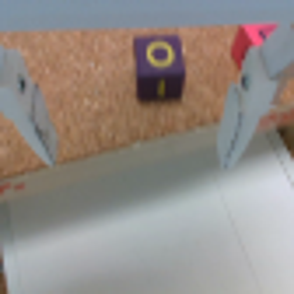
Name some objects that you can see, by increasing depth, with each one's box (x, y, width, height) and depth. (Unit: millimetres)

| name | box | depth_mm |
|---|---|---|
| purple cube | [133, 35, 53, 67] | 261 |
| red block | [231, 24, 45, 46] | 274 |
| white cardboard box | [0, 130, 294, 164] | 357 |

